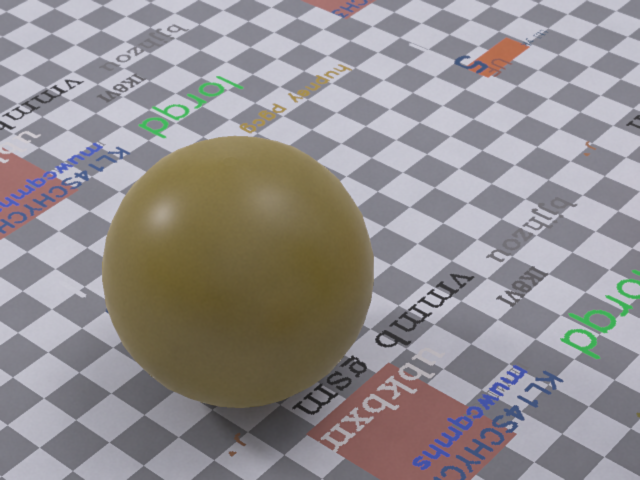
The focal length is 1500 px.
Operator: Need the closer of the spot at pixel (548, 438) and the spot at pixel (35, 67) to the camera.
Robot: The spot at pixel (548, 438).
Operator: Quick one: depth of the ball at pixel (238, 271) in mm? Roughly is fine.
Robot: 364 millimeters.
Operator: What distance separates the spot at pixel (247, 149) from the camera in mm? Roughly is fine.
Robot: 383 millimeters.
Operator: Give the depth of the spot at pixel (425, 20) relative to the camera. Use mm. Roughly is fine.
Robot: 568 millimeters.
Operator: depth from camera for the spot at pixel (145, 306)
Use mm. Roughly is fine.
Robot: 372 millimeters.
